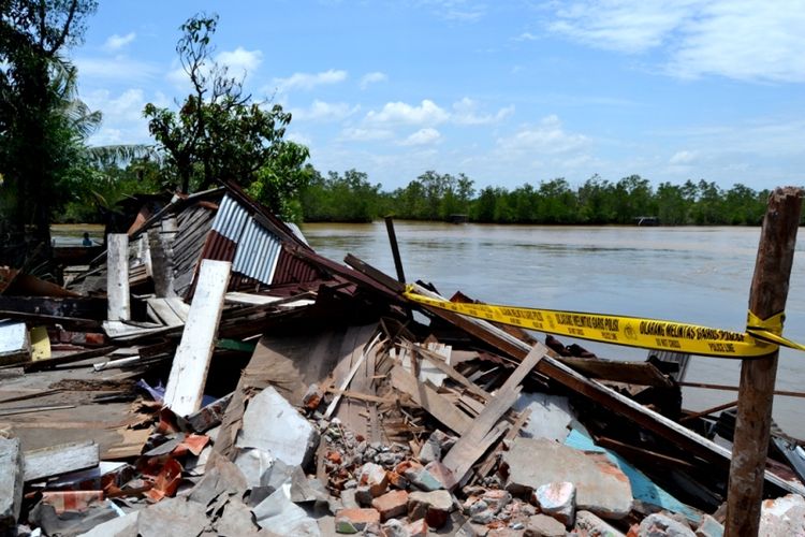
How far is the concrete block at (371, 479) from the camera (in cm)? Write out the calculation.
Endpoints: (372, 462), (372, 498)
Physical span: about 25.9 cm
Span in pixels = 498 - 462 = 36 px
Focal length: about 620 px
Distance = focal length * physical span / span in pixels = 620 * 25.9 / 36 = 446.1 cm
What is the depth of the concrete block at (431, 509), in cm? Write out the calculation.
Endpoints: (407, 508), (454, 508)
Physical span: about 32.1 cm
Span in pixels = 454 - 407 = 47 px
Distance = focal length * physical span / span in pixels = 620 * 32.1 / 47 = 423.4 cm
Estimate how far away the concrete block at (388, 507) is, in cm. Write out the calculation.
Endpoints: (375, 509), (408, 493)
Physical span: about 25.2 cm
Span in pixels = sqrt((408 - 375)^2 + (509 - 493)^2) = 37 px
Distance = focal length * physical span / span in pixels = 620 * 25.2 / 37 = 422.3 cm
